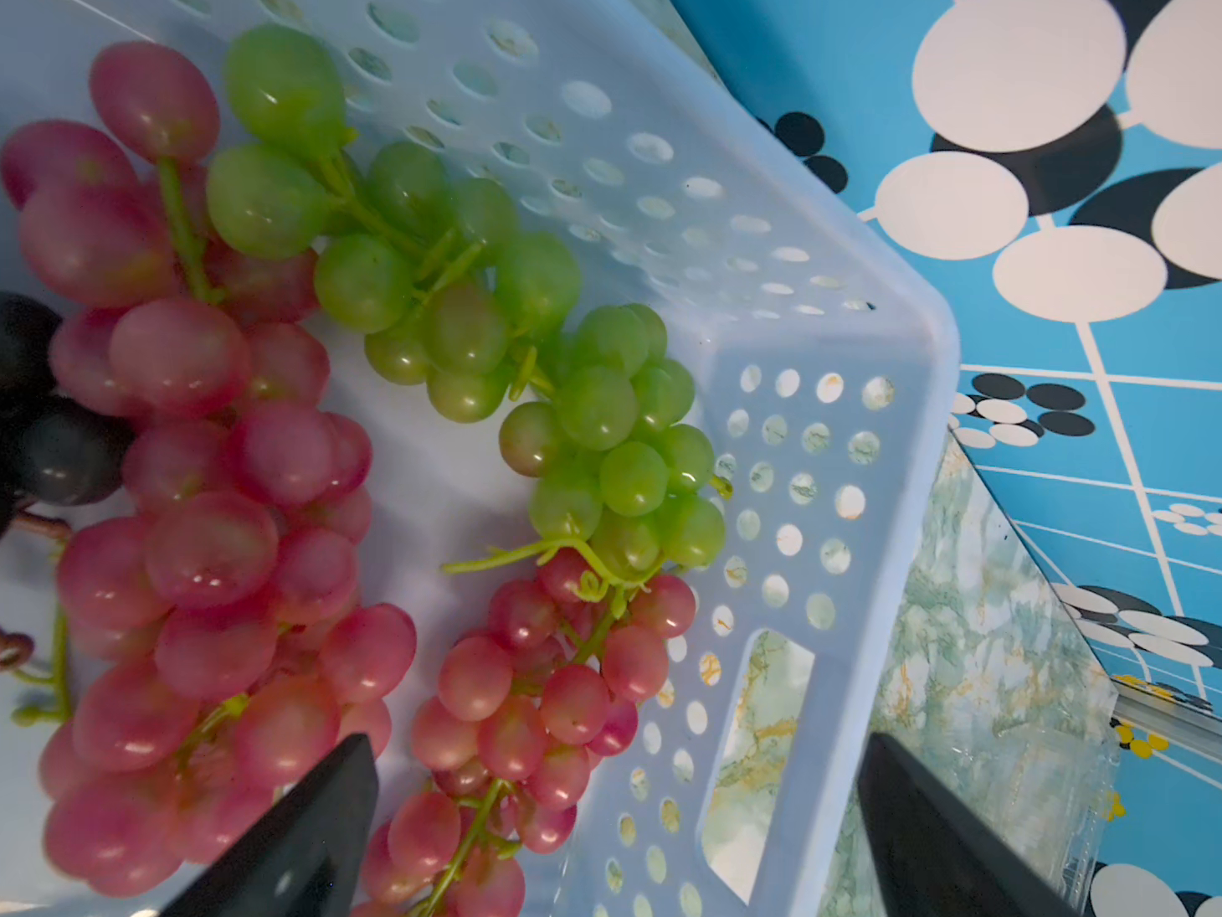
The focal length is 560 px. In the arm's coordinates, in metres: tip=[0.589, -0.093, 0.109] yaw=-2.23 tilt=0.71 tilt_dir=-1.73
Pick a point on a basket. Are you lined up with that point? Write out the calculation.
Basket: pixel (521, 72)
Going straight down, the gripper lands at: (431, 596)
Offset right in the image ≈ 0.001 m
Offset up in the image ≈ 0.111 m
Image right, in the arm's axes = (cos(yaw), sin(yaw)) = (cos(-2.23), sin(-2.23)) = (-0.612, -0.790)
Image up, in the arm's axes = (-sin(yaw), cos(yaw)) = (0.790, -0.612)
Move = offset right · image right + offset up · image up = 0.001 · (-0.612, -0.790) + 0.111 · (0.790, -0.612) = (0.087, -0.069) m
New position = tip + move = (0.589, -0.093) + (0.087, -0.069) = (0.676, -0.162) m
Distance to move = √(0.087² + (-0.069)²) = 0.111 m
Lined up (within 0.02 m)? 0.111 ≥ 0.02, so no
